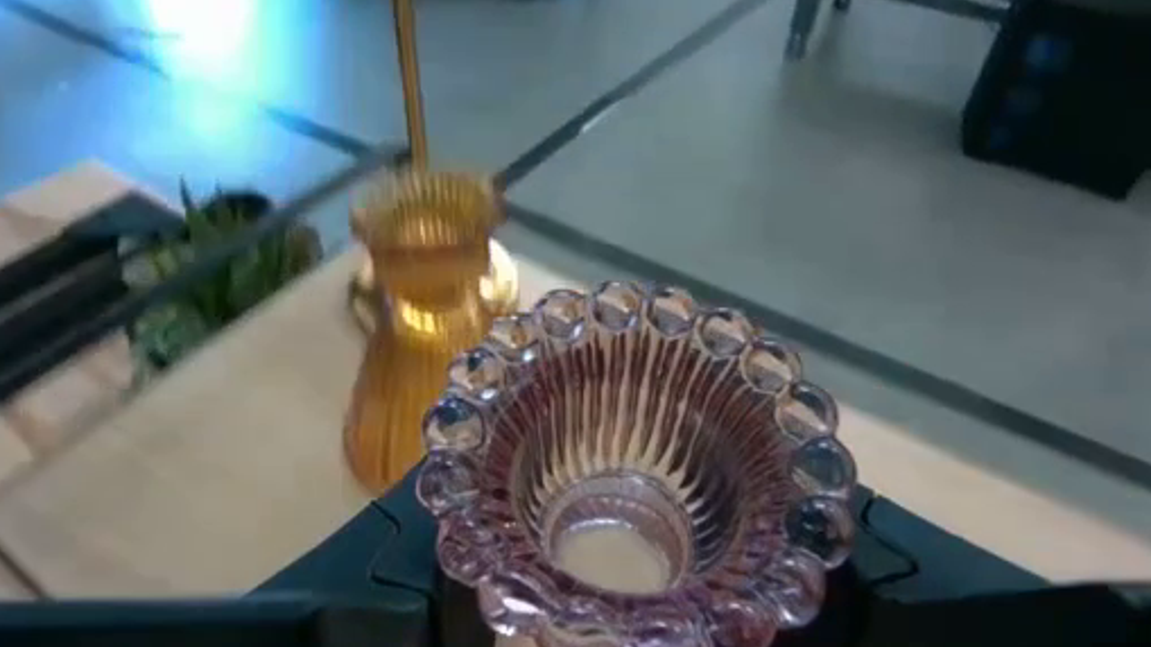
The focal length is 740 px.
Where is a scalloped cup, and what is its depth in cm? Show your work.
Position in the image: (634, 482)
Endpoints: (424, 460), (846, 508)
Size in the image = sqrt((846 - 424)^2 + (508 - 460)^2) = 425 px
Actual size ≈ 3.9 cm
Distance from the camera = focal length * actual size / size in the image = 740 * 3.9 / 425 = 6.8 cm
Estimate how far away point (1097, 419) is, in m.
1.50
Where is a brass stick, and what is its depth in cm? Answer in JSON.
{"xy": [403, 16], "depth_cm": 22.5}
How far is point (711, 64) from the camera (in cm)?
266.4
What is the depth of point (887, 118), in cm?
238.4
